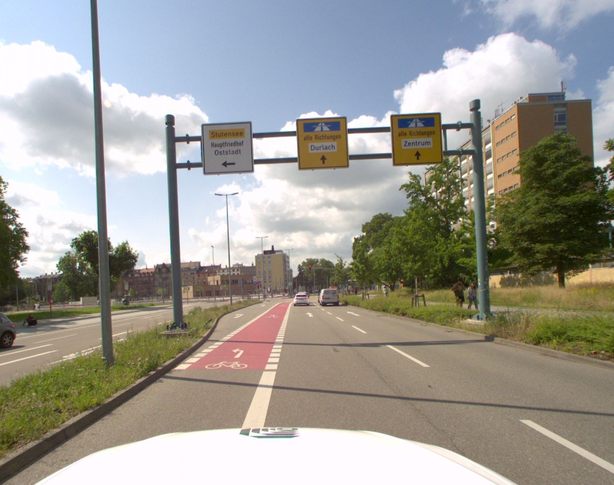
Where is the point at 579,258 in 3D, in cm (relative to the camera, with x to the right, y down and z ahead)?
(1750, 130, 2572)

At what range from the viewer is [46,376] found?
18.6ft

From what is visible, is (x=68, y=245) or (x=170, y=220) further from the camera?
(x=68, y=245)

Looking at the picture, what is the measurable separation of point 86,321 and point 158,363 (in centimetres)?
2676

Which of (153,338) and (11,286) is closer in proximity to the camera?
(153,338)

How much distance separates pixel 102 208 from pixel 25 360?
5699mm

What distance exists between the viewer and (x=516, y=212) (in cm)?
2861

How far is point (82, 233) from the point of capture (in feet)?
151

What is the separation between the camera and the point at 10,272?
1764 inches

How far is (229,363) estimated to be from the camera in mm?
7386

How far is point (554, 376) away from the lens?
623 cm

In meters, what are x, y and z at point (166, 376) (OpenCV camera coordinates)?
(-2.63, 2.43, 6.08)

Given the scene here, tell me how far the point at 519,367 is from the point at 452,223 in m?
39.9

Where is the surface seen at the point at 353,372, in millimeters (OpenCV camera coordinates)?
(818, 2383, 6462)

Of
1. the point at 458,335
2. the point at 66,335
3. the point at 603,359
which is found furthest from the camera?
the point at 66,335

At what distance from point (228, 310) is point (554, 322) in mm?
24329

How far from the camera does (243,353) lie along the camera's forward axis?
8.58 metres

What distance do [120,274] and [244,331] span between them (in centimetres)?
4307

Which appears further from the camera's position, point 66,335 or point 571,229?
point 571,229

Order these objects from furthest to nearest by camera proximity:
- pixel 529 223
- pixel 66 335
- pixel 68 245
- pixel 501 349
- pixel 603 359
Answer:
1. pixel 68 245
2. pixel 529 223
3. pixel 66 335
4. pixel 501 349
5. pixel 603 359

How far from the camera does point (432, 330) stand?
13195 millimetres

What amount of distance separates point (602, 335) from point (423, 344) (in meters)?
3.60

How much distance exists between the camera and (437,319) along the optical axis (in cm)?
1478
